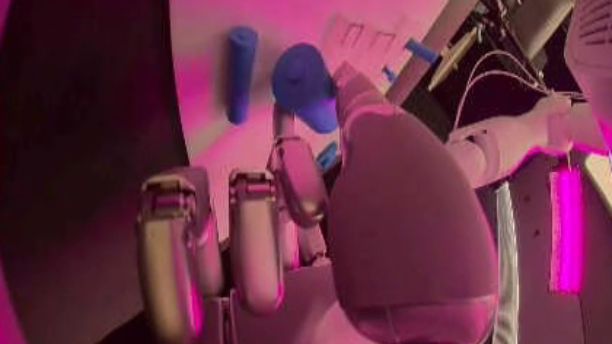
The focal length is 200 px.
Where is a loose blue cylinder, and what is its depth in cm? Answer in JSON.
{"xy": [241, 72], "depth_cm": 9.0}
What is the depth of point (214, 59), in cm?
9.0
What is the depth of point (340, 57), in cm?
15.9
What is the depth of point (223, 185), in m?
0.184
